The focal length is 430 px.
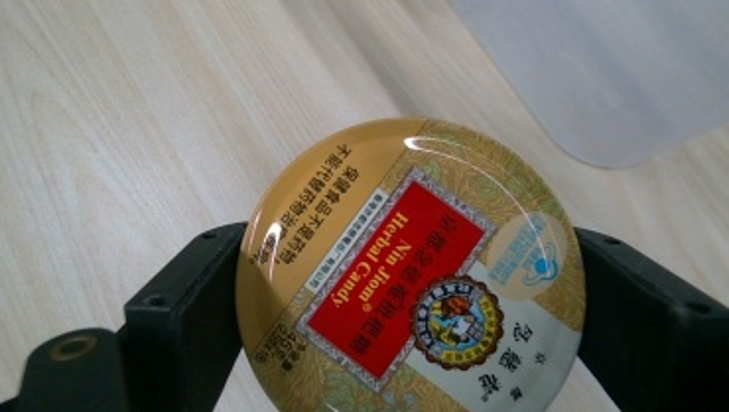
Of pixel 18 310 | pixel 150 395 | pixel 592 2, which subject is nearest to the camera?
pixel 150 395

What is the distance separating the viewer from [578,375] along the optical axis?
0.511 ft

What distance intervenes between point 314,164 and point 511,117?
4.95 inches

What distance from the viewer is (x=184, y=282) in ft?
0.220

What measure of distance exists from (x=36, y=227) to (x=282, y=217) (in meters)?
0.148

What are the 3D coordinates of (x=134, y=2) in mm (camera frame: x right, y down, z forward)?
(-101, -90, 189)

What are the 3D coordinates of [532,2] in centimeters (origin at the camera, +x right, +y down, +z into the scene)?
(7.3, -8.9, 18.9)

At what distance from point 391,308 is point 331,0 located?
159mm

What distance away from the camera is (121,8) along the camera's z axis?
18.8 cm

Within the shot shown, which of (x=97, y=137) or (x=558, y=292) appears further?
(x=97, y=137)

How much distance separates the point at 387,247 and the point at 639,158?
148 mm

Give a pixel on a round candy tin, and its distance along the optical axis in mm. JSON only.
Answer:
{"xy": [412, 280], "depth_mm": 73}

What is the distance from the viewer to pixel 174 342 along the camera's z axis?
6.0 cm

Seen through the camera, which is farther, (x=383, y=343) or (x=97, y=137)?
(x=97, y=137)

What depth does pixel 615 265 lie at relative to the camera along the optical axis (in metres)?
0.075

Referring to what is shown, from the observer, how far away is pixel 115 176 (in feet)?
0.562

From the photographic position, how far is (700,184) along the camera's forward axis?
17.2 centimetres

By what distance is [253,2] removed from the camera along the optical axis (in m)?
0.189
